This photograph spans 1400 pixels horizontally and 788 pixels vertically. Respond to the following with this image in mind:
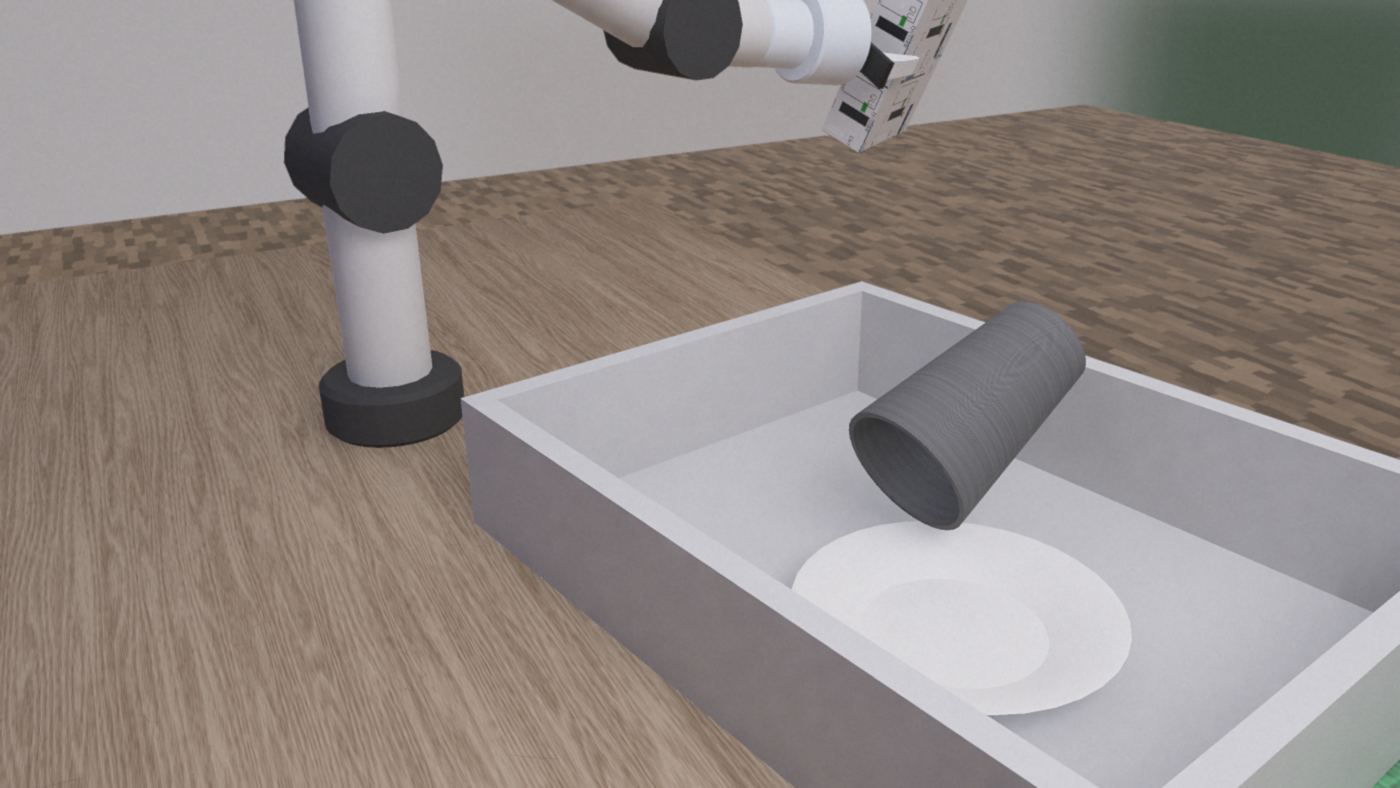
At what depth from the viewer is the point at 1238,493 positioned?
569 mm

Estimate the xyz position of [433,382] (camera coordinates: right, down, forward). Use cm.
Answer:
(-16.9, -0.7, 71.4)

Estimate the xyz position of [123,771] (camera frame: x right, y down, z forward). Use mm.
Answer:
(-229, 150, 448)

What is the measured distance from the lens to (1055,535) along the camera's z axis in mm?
597

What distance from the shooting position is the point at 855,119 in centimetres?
92.6

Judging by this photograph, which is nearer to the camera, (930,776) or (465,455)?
(930,776)

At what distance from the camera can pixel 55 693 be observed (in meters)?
0.493

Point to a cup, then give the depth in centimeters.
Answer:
[967,413], 53.3 centimeters

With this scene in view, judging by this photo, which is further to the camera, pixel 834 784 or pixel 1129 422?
pixel 1129 422

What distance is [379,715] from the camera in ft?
1.565

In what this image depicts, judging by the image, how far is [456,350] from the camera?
85.9 cm

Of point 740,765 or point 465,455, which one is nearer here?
point 740,765

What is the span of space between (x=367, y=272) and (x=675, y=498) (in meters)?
0.232

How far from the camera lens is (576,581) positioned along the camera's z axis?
540mm

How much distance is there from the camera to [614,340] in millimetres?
874

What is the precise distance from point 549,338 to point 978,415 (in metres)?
0.429

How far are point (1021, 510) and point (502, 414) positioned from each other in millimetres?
287

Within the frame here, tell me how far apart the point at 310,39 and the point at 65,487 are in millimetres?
301
